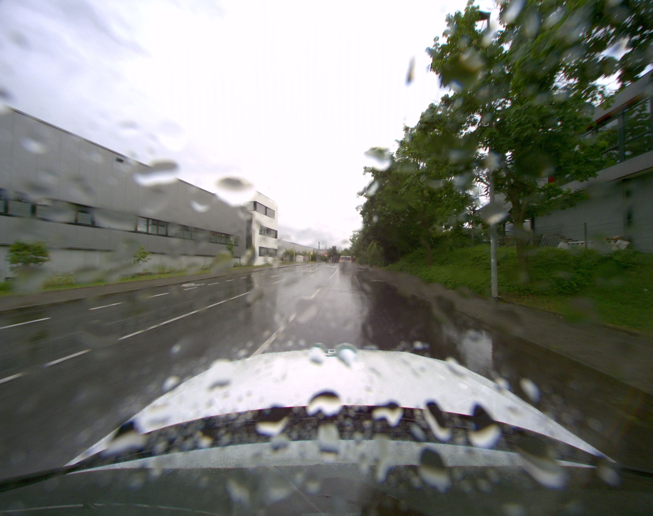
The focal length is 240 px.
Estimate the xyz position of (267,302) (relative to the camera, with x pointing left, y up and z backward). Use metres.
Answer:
(2.20, -1.56, -8.39)

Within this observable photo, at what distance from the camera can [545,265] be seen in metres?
9.16

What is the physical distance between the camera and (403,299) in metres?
9.40

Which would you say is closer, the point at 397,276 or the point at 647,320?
the point at 647,320

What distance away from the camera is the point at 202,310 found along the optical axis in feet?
23.7

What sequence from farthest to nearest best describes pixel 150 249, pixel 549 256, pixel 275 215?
pixel 275 215, pixel 150 249, pixel 549 256

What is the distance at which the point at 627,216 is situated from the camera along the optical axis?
10607 mm

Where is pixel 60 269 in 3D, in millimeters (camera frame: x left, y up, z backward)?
(17209, -806, -15554)

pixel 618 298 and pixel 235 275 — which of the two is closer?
pixel 618 298

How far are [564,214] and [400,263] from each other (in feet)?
40.5

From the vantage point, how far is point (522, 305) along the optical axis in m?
7.28

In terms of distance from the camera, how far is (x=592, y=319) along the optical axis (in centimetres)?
537

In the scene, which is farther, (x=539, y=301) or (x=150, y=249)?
(x=150, y=249)

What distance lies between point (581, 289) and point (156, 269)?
25.4 m

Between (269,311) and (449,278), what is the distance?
9.47m

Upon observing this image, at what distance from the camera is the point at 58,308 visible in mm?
7477

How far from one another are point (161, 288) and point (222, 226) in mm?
20781

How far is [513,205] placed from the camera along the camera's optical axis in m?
8.68

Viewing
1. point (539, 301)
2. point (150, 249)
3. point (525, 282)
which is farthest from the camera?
point (150, 249)

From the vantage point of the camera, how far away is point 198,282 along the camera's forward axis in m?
14.7

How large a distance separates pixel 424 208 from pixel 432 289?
8.08 meters

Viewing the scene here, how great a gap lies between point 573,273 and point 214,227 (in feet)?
102

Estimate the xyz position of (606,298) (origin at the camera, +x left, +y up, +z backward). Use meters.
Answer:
(-7.63, -1.15, -6.78)
